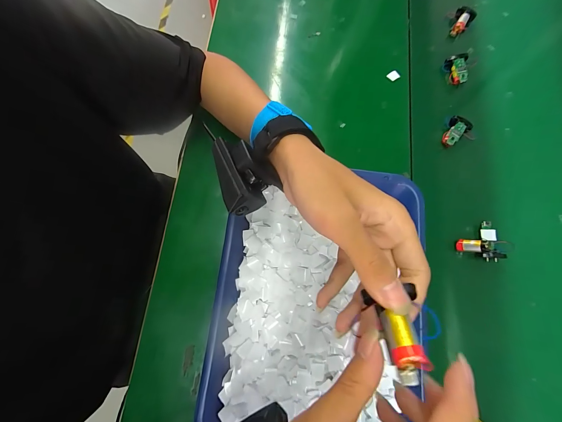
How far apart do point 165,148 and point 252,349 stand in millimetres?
373

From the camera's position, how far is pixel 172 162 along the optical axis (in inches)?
19.18

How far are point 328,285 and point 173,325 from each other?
22.8 centimetres

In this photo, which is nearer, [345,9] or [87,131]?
[87,131]

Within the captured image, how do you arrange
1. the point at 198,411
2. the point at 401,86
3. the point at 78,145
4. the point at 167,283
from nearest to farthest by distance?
the point at 78,145, the point at 198,411, the point at 167,283, the point at 401,86

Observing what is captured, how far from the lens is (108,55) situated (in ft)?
0.693

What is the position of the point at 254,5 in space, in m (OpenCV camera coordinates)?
(-0.048, -0.368, 0.464)

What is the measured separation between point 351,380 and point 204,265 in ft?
0.856

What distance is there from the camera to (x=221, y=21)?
44.5 cm

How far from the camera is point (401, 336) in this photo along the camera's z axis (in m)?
0.140

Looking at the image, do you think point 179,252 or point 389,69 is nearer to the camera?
point 179,252

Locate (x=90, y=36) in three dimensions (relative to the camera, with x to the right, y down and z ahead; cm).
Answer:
(-14.1, -12.9, 19.1)

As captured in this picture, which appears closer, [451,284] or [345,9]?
[451,284]

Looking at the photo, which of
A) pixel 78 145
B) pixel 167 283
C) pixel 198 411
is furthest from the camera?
pixel 167 283

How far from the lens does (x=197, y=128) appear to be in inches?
13.72

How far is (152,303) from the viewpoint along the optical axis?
336 millimetres

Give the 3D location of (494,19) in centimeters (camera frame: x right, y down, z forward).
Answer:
(38.9, -34.9, 47.2)

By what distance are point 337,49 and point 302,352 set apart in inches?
18.44

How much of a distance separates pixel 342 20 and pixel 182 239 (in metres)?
0.464

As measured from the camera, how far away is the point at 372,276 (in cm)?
15.0

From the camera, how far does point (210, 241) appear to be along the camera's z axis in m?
0.365

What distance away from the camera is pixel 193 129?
13.78 inches

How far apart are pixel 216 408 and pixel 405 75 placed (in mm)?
546
